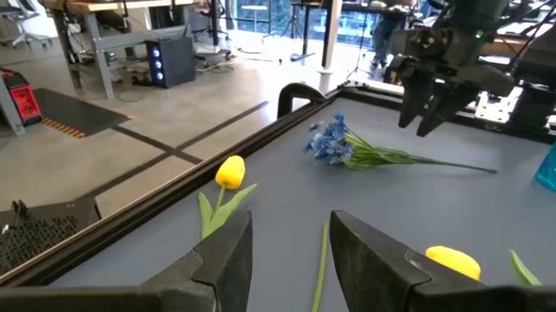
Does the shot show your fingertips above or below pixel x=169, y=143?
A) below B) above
A)
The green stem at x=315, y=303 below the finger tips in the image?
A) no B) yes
B)
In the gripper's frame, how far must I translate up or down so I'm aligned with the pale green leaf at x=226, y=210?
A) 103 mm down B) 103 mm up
A)
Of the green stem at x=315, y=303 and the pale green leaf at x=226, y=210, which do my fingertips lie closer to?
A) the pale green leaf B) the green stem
B)
